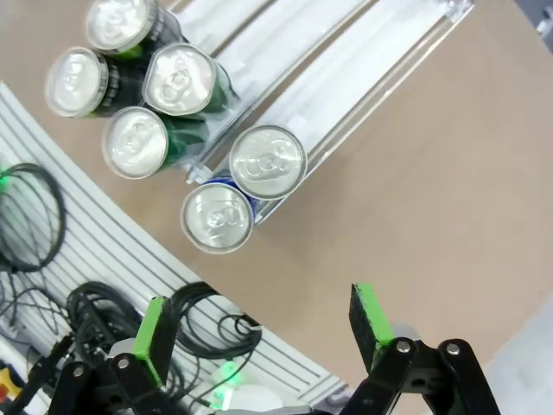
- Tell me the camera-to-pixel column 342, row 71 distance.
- approx. 313 mm
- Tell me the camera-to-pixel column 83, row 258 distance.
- approx. 531 mm
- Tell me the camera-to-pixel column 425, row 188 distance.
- approx. 353 mm
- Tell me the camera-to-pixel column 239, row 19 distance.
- approx. 297 mm
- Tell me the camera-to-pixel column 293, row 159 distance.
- approx. 207 mm
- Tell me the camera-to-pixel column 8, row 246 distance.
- approx. 518 mm
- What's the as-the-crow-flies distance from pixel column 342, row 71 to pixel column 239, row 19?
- approx. 127 mm
